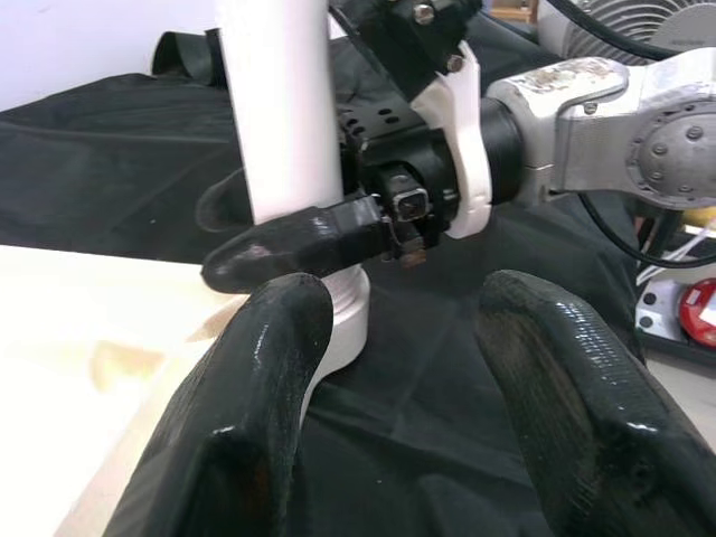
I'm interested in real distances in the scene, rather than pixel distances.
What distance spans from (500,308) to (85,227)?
0.424 m

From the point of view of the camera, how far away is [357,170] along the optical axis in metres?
0.197

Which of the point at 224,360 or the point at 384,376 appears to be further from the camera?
the point at 384,376

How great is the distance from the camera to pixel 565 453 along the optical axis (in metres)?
0.065

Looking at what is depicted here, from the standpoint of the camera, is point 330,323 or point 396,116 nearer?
point 330,323

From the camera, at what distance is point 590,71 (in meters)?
0.199

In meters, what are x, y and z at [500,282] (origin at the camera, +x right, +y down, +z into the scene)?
(0.028, 0.003, 0.090)

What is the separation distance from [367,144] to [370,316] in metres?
0.134

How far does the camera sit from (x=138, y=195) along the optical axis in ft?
1.471

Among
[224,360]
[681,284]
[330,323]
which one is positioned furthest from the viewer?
[681,284]

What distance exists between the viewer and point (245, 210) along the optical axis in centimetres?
21.4

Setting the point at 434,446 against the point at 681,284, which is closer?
the point at 434,446

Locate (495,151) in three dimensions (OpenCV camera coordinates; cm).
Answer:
(5.7, -5.0, 19.5)

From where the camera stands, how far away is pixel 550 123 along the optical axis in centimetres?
19.3

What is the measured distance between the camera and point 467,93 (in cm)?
17.1

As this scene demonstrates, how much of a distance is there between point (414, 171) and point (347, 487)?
5.94 inches

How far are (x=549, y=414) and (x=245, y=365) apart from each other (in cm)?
4.6

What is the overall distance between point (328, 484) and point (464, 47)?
7.78 inches

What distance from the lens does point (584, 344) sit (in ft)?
0.217

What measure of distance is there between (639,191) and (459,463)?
0.154 meters

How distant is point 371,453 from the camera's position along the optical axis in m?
0.230

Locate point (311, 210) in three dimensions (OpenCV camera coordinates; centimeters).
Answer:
(-1.9, -2.3, 17.7)

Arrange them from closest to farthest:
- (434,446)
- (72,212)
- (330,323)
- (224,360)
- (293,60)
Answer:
(224,360) < (330,323) < (293,60) < (434,446) < (72,212)
